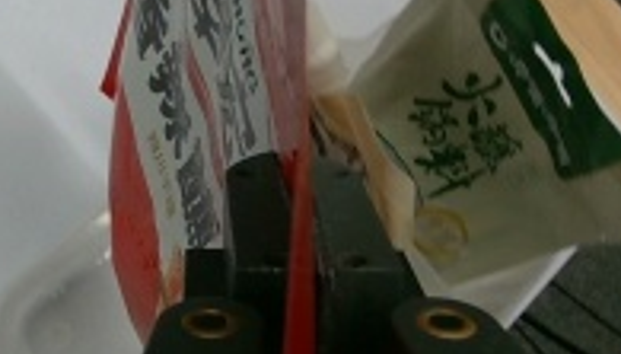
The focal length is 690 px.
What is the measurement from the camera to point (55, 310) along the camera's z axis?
0.317 metres

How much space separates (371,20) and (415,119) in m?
0.121

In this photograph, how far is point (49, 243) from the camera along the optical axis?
1.061 feet

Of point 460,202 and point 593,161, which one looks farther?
point 460,202

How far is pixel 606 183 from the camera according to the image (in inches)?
10.05

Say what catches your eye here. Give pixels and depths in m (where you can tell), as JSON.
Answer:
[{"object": "green label", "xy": [488, 125], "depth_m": 0.303}, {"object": "container", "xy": [62, 317], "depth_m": 0.318}, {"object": "red pouch", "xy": [221, 23]}]

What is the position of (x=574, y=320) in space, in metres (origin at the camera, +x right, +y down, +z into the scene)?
(0.425, 0.233, 1.191)

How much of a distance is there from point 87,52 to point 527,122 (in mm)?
219

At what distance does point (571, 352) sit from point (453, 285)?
0.929 metres

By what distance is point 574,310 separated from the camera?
1.196m

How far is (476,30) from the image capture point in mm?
292

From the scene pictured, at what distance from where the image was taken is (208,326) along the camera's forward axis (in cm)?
7.3

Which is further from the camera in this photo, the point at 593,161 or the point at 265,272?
the point at 593,161

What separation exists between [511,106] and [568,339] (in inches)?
38.98

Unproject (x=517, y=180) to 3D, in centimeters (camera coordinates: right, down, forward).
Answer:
(8.5, 0.1, 30.3)

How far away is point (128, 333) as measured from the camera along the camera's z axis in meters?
0.327

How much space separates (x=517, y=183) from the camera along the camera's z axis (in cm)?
30.3

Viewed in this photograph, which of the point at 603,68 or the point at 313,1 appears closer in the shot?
the point at 313,1
